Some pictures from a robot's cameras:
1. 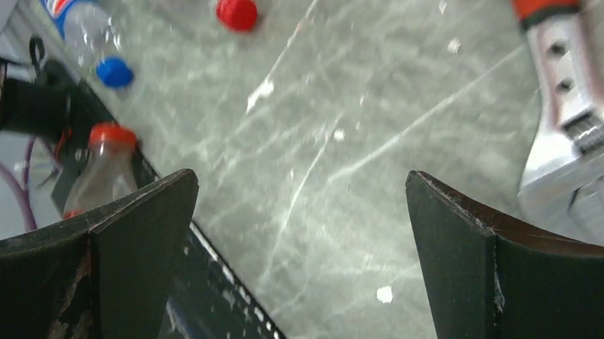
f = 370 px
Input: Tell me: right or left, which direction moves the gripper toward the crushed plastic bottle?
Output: left
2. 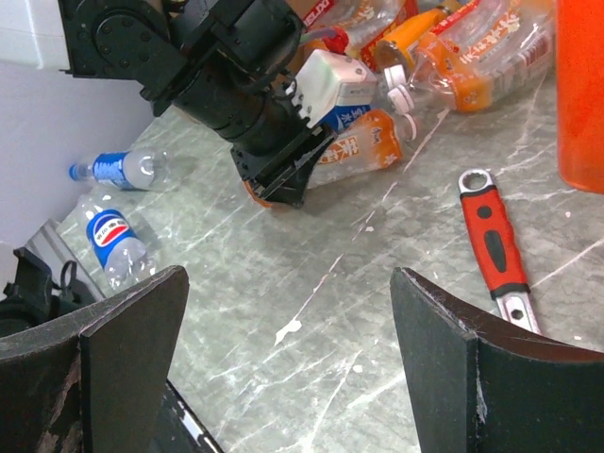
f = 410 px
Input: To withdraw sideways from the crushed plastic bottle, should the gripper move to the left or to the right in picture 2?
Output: left
